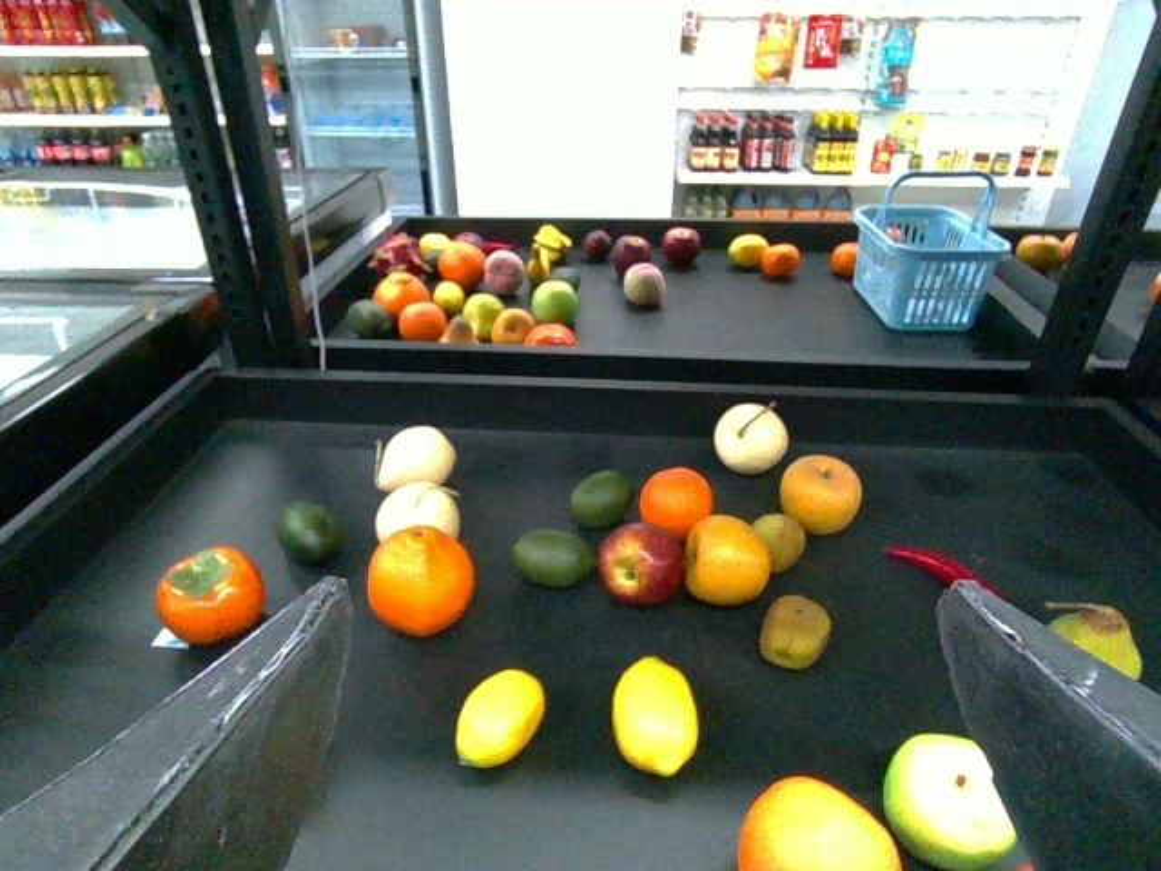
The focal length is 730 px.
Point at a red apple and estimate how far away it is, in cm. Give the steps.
Pixel: (637, 561)
Endpoints: (597, 563), (682, 563)
Size in the image = 682 − 597 = 85 px
True size ≈ 8.0 cm
Depth = focal length × true size / size in the image = 730 × 8.0 / 85 = 68.7 cm
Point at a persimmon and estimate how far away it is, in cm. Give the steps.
Pixel: (209, 592)
Endpoints: (196, 554), (224, 640)
Size in the image = √((224 − 196)² + (640 − 554)²) = 90 px
True size ≈ 8.1 cm
Depth = focal length × true size / size in the image = 730 × 8.1 / 90 = 65.7 cm
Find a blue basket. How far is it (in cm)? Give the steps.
Pixel: (929, 262)
Endpoints: (858, 252), (1011, 252)
Size in the image = 1011 − 858 = 153 px
True size ≈ 27.1 cm
Depth = focal length × true size / size in the image = 730 × 27.1 / 153 = 129.3 cm
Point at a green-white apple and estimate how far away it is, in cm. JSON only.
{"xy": [947, 799], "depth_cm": 46.9}
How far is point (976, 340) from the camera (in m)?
1.271
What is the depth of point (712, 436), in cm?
96.4
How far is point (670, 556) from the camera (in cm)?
67.8
